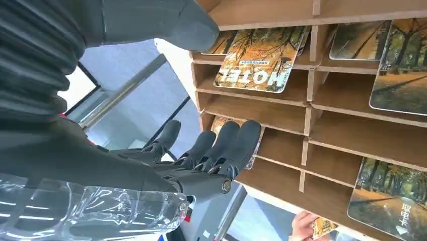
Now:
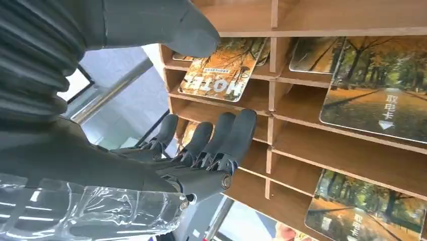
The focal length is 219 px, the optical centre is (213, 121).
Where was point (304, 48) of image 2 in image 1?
[344, 36]
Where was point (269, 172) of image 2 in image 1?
[304, 164]
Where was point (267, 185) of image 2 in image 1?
[301, 177]
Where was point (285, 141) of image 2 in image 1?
[323, 131]
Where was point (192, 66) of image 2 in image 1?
[226, 59]
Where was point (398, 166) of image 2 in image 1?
out of view
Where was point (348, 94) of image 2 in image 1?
[399, 78]
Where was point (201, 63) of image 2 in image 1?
[236, 56]
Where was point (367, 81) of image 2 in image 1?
[420, 65]
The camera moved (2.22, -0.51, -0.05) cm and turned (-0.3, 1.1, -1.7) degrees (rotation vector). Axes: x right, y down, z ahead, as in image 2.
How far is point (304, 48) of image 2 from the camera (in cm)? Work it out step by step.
Same point in image 1: (344, 36)
Lens distortion: small
With the camera's turn undone = (344, 36) rotated by (0.3, -1.1, 1.7) degrees = (341, 39)
Parallax in x = 341 − 304 = 37 px
Pixels from centre = 341 − 213 = 128 px
Depth = (focal length × move right − pixels from centre × move ahead) ÷ parallax = (219 × 2.22 − 128 × (-0.05)) ÷ 37 = (486.18 − (-6.4)) ÷ 37 = 492.58 ÷ 37 = 13.3 cm
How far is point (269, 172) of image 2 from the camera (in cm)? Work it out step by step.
Same point in image 1: (304, 164)
Lens distortion: small
With the camera's turn undone = (304, 164) rotated by (0.3, -1.1, 1.7) degrees = (298, 165)
Parallax in x = 298 − 269 = 29 px
Pixels from centre = 298 − 213 = 85 px
Depth = (focal length × move right − pixels from centre × move ahead) ÷ parallax = (219 × 2.22 − 85 × (-0.05)) ÷ 29 = (486.18 − (-4.25)) ÷ 29 = 490.43 ÷ 29 = 16.9 cm
